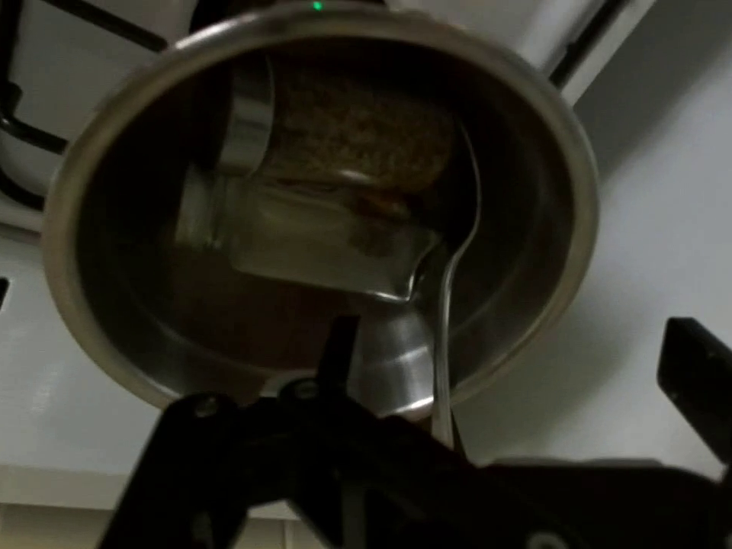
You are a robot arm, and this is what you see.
The depth of the silver spoon at pixel (447, 304) is 237 millimetres.
The depth of the point at (325, 108) is 194 millimetres.
The depth of the point at (191, 331) is 234 millimetres.
